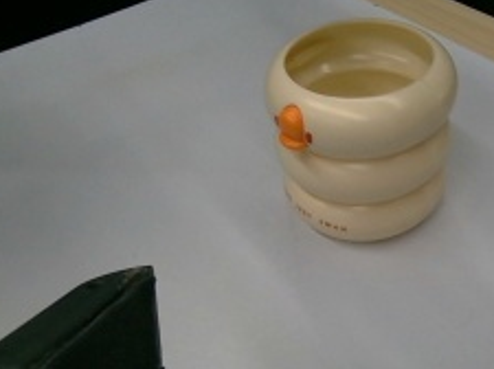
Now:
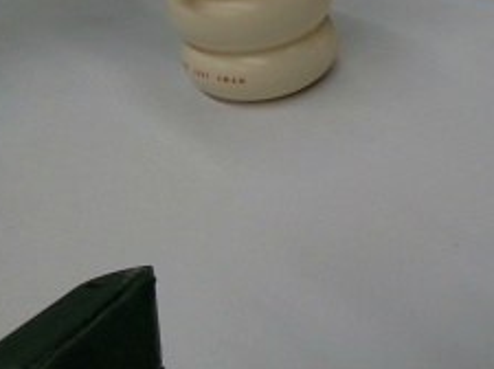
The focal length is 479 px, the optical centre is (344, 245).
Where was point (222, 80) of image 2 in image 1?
[324, 224]
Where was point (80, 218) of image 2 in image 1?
[177, 361]
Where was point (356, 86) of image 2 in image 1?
[458, 232]
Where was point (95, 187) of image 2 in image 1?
[192, 324]
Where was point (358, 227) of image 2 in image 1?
out of view
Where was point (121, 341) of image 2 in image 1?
on the gripper
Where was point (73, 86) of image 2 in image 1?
[176, 181]
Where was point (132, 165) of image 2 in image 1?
[229, 301]
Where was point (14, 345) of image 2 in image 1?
on the gripper
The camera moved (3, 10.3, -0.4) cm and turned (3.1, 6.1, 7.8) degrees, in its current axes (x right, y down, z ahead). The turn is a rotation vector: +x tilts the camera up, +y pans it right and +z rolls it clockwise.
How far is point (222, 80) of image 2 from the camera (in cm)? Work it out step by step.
Match in image 1: (324, 224)
Lens distortion: small
With the camera's turn undone = (324, 224) rotated by (-3.1, -6.1, -7.8) degrees = (272, 256)
Shift in y = 256 - 80 = 176 px
Pixels from centre = 256 - 245 = 11 px
Depth = (focal length * move down - pixels from centre * move ahead) / shift = (479 * 10.3 - 11 * (-0.4)) / 176 = (4933.7 - (-4.4)) / 176 = 4938.1 / 176 = 28.1 cm
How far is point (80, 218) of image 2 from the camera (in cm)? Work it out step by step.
Match in image 1: (177, 361)
Lens distortion: small
With the camera's turn undone = (177, 361) rotated by (-3.1, -6.1, -7.8) degrees = (135, 421)
Shift in y = 421 - 218 = 203 px
Pixels from centre = 421 - 245 = 176 px
Depth = (focal length * move down - pixels from centre * move ahead) / shift = (479 * 10.3 - 176 * (-0.4)) / 203 = (4933.7 - (-70.4)) / 203 = 5004.1 / 203 = 24.7 cm
